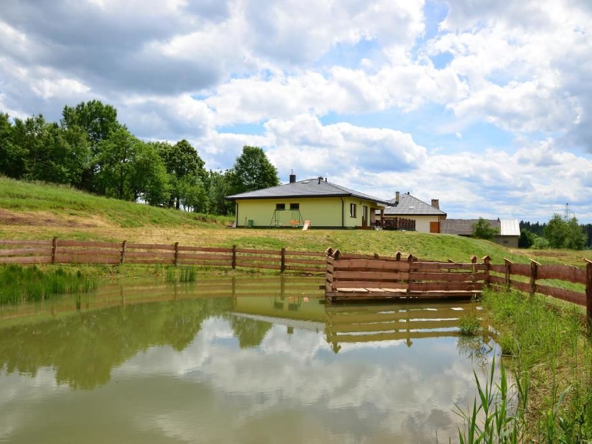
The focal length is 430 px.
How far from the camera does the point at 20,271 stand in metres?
13.8

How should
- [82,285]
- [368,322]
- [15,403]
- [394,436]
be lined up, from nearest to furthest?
[394,436], [15,403], [368,322], [82,285]

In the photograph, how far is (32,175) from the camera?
51.1m

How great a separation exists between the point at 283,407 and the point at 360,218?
33560 mm

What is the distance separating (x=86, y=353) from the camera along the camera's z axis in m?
6.66

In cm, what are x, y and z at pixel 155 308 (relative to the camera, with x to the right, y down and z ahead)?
(-341, 211, 1056)

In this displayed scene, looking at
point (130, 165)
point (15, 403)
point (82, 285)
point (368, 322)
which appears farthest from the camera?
point (130, 165)

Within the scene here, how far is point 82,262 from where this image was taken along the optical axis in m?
17.4

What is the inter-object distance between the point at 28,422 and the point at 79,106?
67.6m

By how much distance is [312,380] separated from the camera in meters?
5.47

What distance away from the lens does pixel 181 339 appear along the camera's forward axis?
7.62 m

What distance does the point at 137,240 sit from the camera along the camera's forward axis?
22.2m

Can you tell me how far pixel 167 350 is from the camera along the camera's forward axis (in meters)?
6.89

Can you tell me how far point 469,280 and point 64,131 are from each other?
56.7 m

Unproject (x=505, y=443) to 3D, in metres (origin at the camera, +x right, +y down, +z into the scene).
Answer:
(1.44, 1.52, 2.94)

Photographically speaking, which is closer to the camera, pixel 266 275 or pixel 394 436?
pixel 394 436

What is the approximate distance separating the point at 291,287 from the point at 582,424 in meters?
12.6

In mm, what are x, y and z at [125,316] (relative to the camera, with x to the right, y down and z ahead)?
(-3696, 2064, 9438)

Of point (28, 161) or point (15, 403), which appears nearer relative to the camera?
point (15, 403)

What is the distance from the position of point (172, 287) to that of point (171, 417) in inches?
417

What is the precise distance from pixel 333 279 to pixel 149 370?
6.83m

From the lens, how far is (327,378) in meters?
5.58
